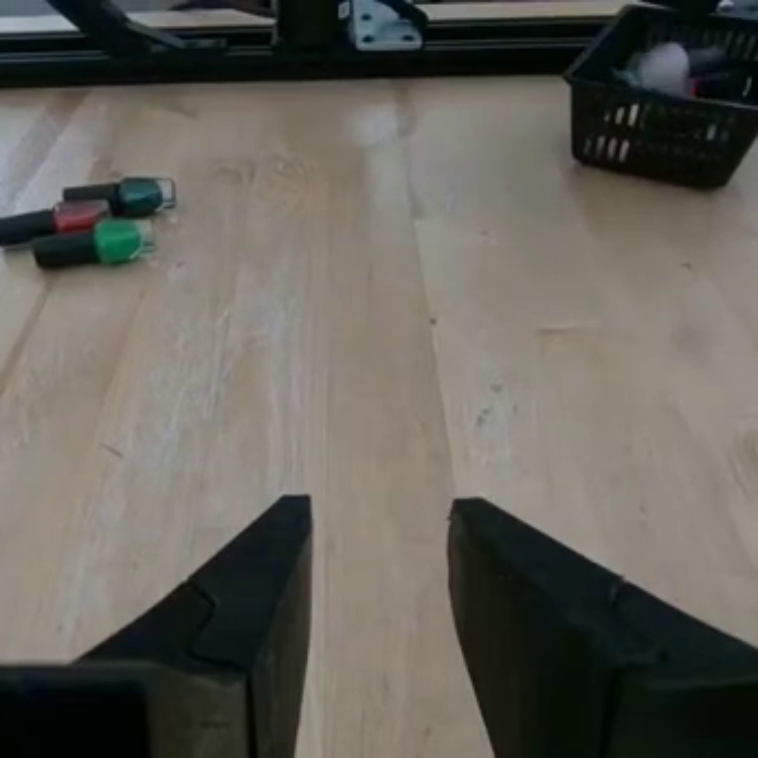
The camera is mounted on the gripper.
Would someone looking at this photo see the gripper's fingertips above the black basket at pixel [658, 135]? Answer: no
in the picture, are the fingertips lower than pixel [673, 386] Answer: yes
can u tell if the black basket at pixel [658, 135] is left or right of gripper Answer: right
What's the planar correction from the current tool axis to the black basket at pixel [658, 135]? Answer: 182 mm to the right and 56 mm up
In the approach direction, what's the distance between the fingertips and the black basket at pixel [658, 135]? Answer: 323 mm
